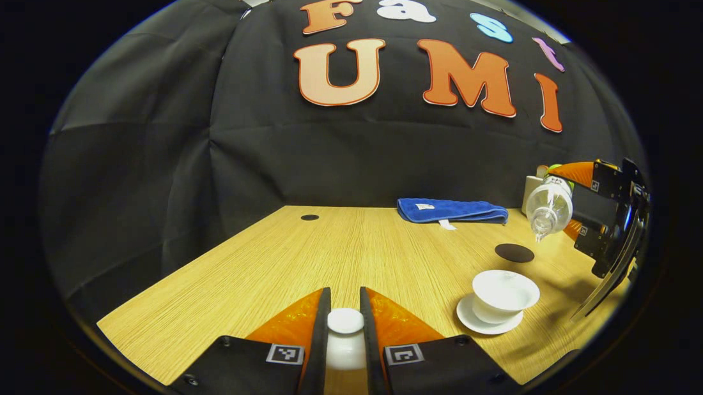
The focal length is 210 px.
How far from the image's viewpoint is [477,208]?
1.859ft

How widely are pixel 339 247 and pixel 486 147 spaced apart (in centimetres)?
61.1

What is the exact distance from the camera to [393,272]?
31.4 cm

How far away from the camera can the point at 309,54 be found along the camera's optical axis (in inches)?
21.79

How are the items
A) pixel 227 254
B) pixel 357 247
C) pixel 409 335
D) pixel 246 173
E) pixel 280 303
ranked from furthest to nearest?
pixel 246 173 → pixel 357 247 → pixel 227 254 → pixel 280 303 → pixel 409 335

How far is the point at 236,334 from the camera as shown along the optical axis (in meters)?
0.141

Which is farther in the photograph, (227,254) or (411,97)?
(411,97)

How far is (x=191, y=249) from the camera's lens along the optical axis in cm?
50.2

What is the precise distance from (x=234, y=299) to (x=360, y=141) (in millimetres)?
602

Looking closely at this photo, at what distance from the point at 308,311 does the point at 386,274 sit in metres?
0.228

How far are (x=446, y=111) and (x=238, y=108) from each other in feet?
2.373

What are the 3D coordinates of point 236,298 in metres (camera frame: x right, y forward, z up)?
(-0.150, 0.205, -0.151)

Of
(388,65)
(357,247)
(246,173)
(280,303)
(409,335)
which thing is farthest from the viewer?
(246,173)

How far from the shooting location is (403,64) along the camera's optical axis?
1.761 ft

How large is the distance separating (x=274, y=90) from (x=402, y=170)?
0.552 m

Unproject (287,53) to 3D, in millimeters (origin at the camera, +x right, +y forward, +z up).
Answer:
(-226, 545, 606)

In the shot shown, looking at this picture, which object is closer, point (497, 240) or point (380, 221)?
point (497, 240)

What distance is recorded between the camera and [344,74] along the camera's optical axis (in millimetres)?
575

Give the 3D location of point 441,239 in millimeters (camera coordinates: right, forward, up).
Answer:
(215, 445, -112)

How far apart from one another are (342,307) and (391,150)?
55.9 centimetres

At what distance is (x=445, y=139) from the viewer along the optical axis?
1.991ft

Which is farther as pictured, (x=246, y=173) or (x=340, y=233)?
(x=246, y=173)

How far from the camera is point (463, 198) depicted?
66.1 centimetres
